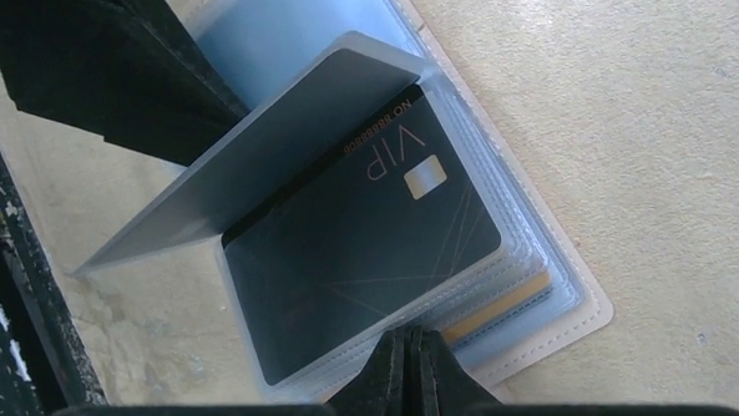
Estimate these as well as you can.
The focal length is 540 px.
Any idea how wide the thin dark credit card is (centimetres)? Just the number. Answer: 4.8
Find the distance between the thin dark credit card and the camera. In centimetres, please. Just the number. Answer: 14.9
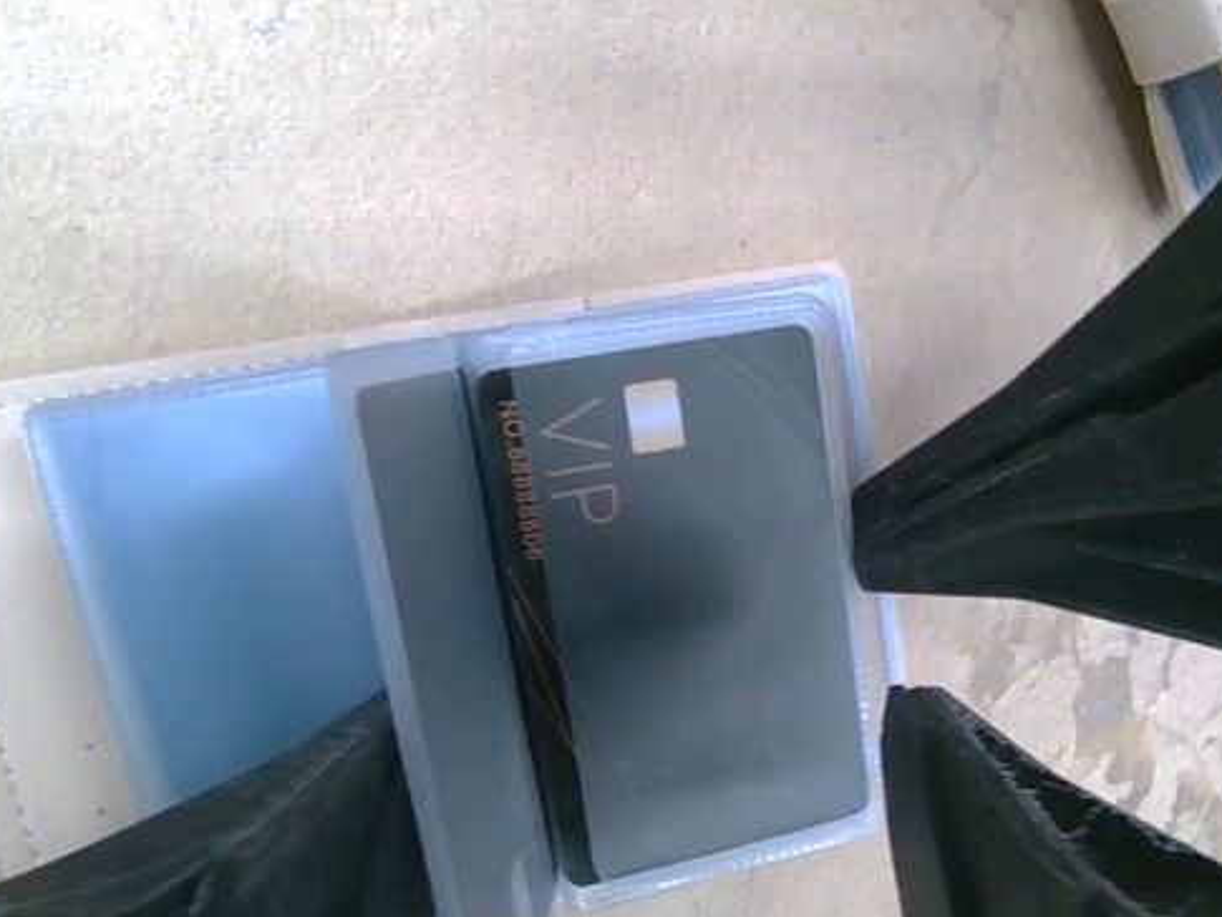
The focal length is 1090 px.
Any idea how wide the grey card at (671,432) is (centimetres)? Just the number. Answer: 5.1
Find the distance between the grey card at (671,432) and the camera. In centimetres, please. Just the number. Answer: 17.3
